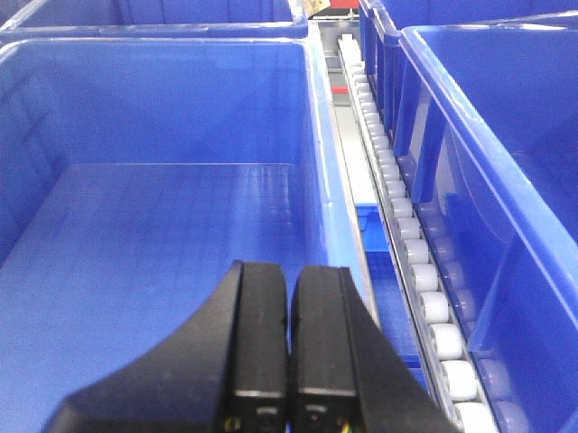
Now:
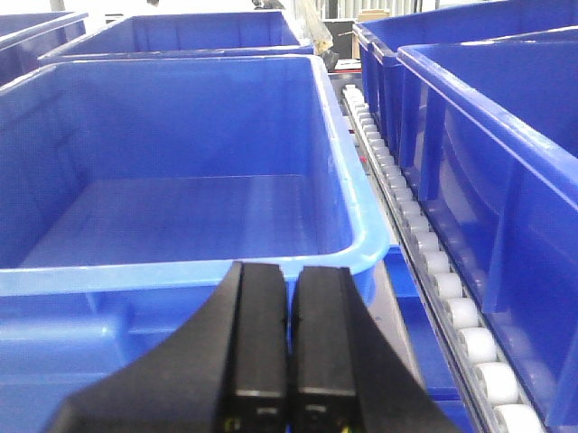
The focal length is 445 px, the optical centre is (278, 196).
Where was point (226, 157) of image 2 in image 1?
[211, 144]
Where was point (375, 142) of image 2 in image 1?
[369, 117]
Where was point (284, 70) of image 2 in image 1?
[274, 57]
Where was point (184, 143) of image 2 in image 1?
[166, 130]
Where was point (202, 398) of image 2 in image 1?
on the gripper
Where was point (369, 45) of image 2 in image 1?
[370, 11]
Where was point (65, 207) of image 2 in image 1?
[41, 201]
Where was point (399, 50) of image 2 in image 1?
[402, 33]
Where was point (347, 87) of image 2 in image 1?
[343, 36]
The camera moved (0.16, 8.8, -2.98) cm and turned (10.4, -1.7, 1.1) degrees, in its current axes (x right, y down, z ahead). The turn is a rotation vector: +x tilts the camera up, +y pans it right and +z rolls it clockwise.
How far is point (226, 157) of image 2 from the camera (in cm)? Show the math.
Match in image 1: (211, 144)
Lens distortion: small
Without the rotation = (211, 144) rotated by (-10.4, 1.7, -1.1) degrees = (225, 226)
Disparity in y = 226 - 157 = 69 px
Pixels from centre = 226 - 196 = 30 px
Depth = (focal length × move down - pixels from centre × move ahead) / disparity = (445 × 8.8 - 30 × (-2.98)) / 69 = (3916 - (-89.4)) / 69 = 4005.4 / 69 = 58.0 cm
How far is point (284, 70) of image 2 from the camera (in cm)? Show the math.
Match in image 1: (274, 57)
Lens distortion: small
Without the rotation = (274, 57) rotated by (-10.4, 1.7, -1.1) degrees = (285, 142)
Disparity in y = 142 - 70 = 72 px
Pixels from centre = 142 - 196 = -54 px
Depth = (focal length × move down - pixels from centre × move ahead) / disparity = (445 × 8.8 - (-54) × (-2.98)) / 72 = (3916 - 160.92) / 72 = 3755.08 / 72 = 52.2 cm
